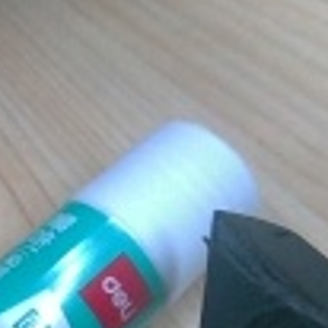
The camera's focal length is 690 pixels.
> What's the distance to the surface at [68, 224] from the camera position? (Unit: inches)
4.5 inches
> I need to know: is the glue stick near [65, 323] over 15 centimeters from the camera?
no
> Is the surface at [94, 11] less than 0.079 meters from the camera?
no
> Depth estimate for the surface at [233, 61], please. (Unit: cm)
17.4 centimeters
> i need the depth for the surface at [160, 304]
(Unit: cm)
11.7 centimeters
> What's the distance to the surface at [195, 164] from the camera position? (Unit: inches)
4.9 inches
